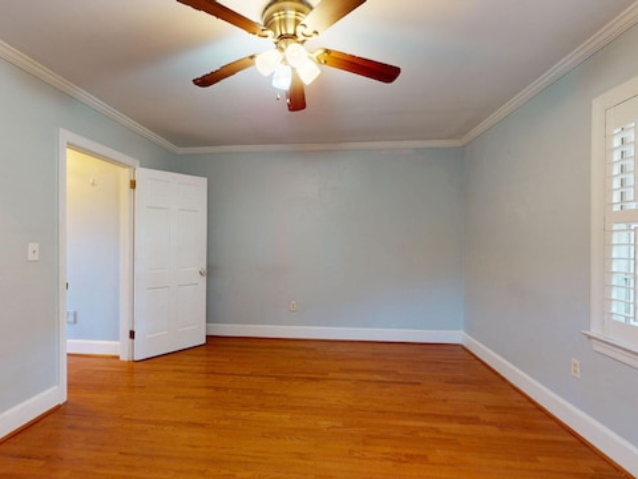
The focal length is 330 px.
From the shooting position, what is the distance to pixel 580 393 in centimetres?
221

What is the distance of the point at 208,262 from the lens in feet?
13.7

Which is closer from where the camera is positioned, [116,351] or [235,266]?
[116,351]

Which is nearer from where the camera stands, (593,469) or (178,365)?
(593,469)

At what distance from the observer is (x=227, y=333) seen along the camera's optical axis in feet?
13.5

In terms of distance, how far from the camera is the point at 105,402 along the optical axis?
238 centimetres

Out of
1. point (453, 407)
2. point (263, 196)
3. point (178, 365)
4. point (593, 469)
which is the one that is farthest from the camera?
point (263, 196)

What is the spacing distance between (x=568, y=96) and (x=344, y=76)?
1.47 m

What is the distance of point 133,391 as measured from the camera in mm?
2562

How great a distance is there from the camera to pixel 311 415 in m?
2.30

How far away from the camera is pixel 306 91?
2587 millimetres

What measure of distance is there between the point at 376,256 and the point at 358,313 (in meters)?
0.73

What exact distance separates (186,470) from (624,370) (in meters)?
2.40

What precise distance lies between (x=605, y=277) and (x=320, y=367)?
223 centimetres

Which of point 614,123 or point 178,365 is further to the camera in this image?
point 178,365

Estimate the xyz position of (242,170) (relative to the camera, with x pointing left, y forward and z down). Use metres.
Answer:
(0.99, 4.12, -0.87)

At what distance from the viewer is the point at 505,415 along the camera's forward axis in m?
2.43

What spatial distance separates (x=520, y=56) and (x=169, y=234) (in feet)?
11.0

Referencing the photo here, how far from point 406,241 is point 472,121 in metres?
1.44

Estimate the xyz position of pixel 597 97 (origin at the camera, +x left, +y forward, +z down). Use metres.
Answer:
(-1.62, 2.07, -0.83)

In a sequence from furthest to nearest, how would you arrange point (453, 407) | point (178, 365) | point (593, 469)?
point (178, 365) > point (453, 407) > point (593, 469)

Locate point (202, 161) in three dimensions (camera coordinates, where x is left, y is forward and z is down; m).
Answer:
(1.52, 4.16, -1.00)

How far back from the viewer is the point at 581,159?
220 centimetres
